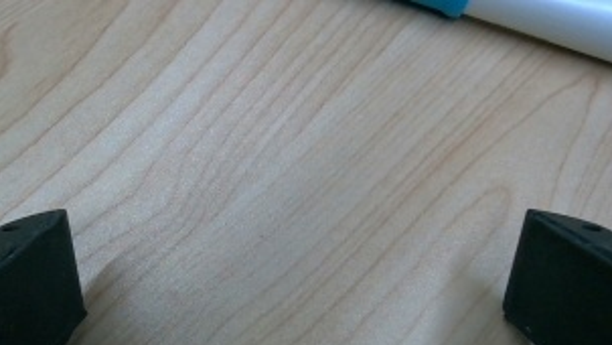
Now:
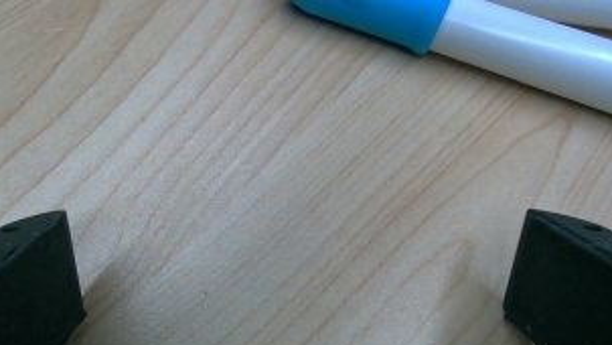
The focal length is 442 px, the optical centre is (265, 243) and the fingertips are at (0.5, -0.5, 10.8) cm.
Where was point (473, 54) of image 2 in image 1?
[506, 15]
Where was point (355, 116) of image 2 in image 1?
[393, 76]
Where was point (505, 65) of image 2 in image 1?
[537, 26]
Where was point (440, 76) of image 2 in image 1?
[473, 38]
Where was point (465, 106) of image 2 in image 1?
[497, 66]
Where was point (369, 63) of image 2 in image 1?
[405, 27]
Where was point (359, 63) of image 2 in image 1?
[395, 27]
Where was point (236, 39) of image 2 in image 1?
[276, 5]
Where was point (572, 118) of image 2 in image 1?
[600, 76]
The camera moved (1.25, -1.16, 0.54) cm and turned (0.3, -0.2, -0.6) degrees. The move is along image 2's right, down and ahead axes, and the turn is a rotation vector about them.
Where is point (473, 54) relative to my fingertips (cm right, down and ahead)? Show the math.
In image 1: (506, 15)
Lens distortion: small
Corrected for the turn = (506, 15) rotated by (-0.3, 0.2, 0.6) degrees = (510, 20)
Shift in x = 510 - 473 = 37 px
Pixels from centre = 510 - 265 = 245 px
Depth = (focal length * move right - pixels from centre * move ahead) / shift = (442 * 1.25 - 245 * 0.54) / 37 = (552.5 - 132.3) / 37 = 420.2 / 37 = 11.4 cm
Right of the camera = (x - centre x) * depth / focal length = (473 - 265) * 11.4 / 442 = 5.4 cm
Down from the camera = (y - centre y) * depth / focal length = (54 - 243) * 11.4 / 442 = -4.9 cm
From the fingertips = (right, down, depth) - fingertips = (5.4, -4.9, 11.4) - (0.5, -0.5, 10.8) = (4.9, -4.4, 0.6) cm
Between the fingers? no
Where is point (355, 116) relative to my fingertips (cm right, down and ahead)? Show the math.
In image 1: (393, 76)
Lens distortion: small
Corrected for the turn = (393, 76) rotated by (-0.3, 0.2, 0.6) degrees = (396, 80)
Shift in x = 396 - 355 = 41 px
Pixels from centre = 396 - 265 = 131 px
Depth = (focal length * move right - pixels from centre * move ahead) / shift = (442 * 1.25 - 131 * 0.54) / 41 = (552.5 - 70.74) / 41 = 481.76 / 41 = 11.8 cm
Right of the camera = (x - centre x) * depth / focal length = (355 - 265) * 11.8 / 442 = 2.4 cm
Down from the camera = (y - centre y) * depth / focal length = (116 - 243) * 11.8 / 442 = -3.4 cm
From the fingertips = (right, down, depth) - fingertips = (2.4, -3.4, 11.8) - (0.5, -0.5, 10.8) = (1.9, -2.9, 1.0) cm
Between the fingers? no
